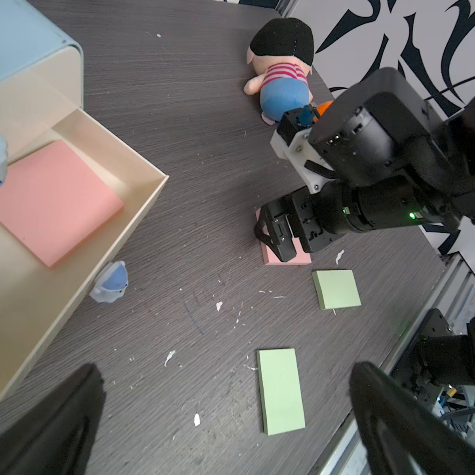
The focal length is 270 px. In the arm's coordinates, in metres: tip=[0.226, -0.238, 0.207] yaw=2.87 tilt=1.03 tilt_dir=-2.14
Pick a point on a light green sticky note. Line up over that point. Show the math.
Light green sticky note: at (282, 409)
Going straight down, the gripper lands at: (134, 380)
Error right in the image: about 0.163 m
Error up in the image: about -0.028 m
Image right, in the arm's axes = (cos(yaw), sin(yaw)) = (cos(2.87), sin(2.87)) = (-0.963, 0.268)
Image up, in the arm's axes = (-sin(yaw), cos(yaw)) = (-0.268, -0.963)
Move = error right * image right + error up * image up = 0.163 * (-0.963, 0.268) + (-0.028) * (-0.268, -0.963) = (-0.149, 0.071) m
Goal = tip + move = (0.226, -0.238) + (-0.149, 0.071) = (0.077, -0.167) m
Length of the move = sqrt((-0.149)^2 + 0.071^2) = 0.165 m
Lined up before moving (within 0.02 m)? 0.165 >= 0.02, so no
